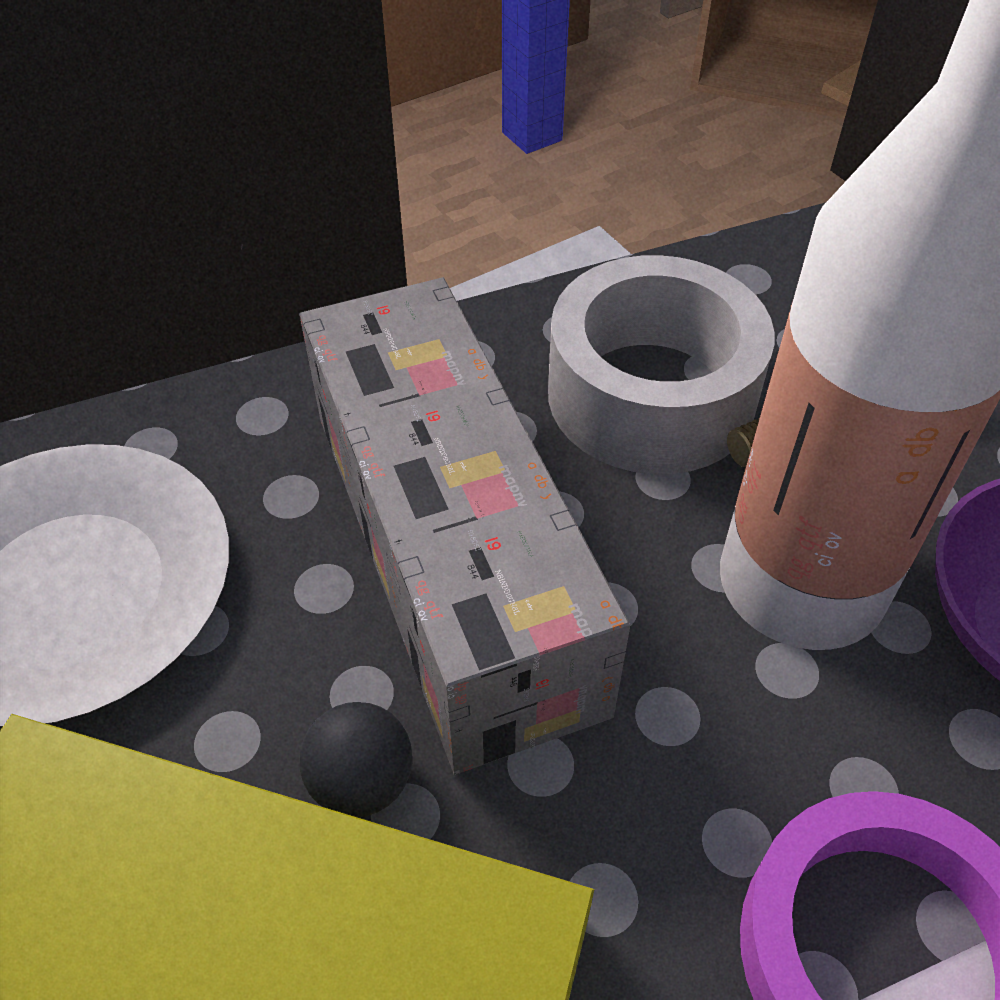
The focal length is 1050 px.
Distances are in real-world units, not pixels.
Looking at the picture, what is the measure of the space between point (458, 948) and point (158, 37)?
2.065 feet

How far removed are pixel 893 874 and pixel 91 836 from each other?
29.3cm

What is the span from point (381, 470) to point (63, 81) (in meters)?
0.454

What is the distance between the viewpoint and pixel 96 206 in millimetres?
772

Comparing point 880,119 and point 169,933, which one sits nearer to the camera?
point 169,933

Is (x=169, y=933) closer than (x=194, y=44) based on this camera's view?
Yes

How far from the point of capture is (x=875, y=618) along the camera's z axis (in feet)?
1.473

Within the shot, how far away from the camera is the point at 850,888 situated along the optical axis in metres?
0.393

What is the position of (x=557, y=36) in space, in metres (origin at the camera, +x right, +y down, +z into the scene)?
(0.110, -0.885, 2.012)

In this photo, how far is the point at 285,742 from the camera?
430 mm

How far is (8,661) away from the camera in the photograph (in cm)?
44.9

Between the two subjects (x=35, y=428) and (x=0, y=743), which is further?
(x=35, y=428)

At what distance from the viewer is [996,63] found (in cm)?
27.3

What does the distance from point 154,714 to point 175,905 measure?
0.103 metres

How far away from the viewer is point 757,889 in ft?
1.211

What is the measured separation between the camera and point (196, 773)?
382 mm

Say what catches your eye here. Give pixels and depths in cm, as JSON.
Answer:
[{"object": "ball", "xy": [355, 759], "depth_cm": 38.2}]

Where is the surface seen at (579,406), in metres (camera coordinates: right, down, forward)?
(0.038, -0.045, 0.507)
